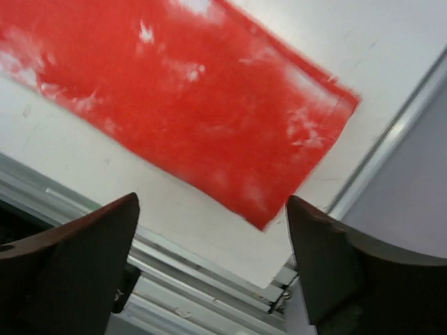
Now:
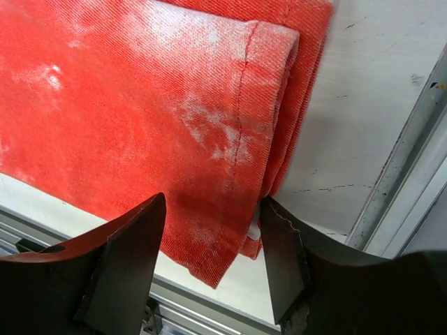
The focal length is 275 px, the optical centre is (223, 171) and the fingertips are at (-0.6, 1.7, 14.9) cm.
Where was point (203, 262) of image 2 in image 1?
[253, 212]
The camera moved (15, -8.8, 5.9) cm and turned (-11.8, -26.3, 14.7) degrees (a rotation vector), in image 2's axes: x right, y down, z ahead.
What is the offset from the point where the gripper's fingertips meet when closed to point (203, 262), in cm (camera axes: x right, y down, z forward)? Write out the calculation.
Same point in image 1: (253, 212)
Lens distortion: small
Without the rotation = (253, 212) rotated by (11.8, 26.3, -14.7) degrees = (401, 128)
Shift in x = 401 - 203 = 198 px
Pixels from centre = 401 - 223 = 178 px
Depth = (focal length * move right - pixels from centre * move ahead) / shift = (275 * 15 - 178 * 5.9) / 198 = (4125 - 1050.2) / 198 = 3074.8 / 198 = 15.5 cm
Right of the camera = (x - centre x) * depth / focal length = (203 - 223) * 15.5 / 275 = -1.1 cm
Down from the camera = (y - centre y) * depth / focal length = (262 - 171) * 15.5 / 275 = 5.1 cm
Offset = (right, down, depth) - fingertips = (-1.1, 5.1, 15.5) - (-0.6, 1.7, 14.9) = (-0.5, 3.4, 0.6) cm
If I closed now, would that point be between the fingertips? no
